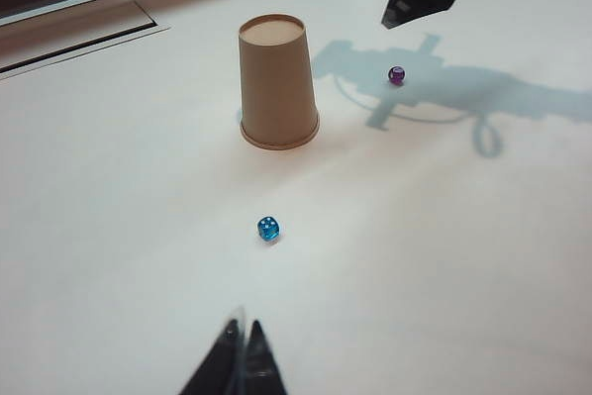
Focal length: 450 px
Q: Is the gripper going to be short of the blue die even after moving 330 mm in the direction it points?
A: nope
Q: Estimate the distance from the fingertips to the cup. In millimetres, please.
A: 272
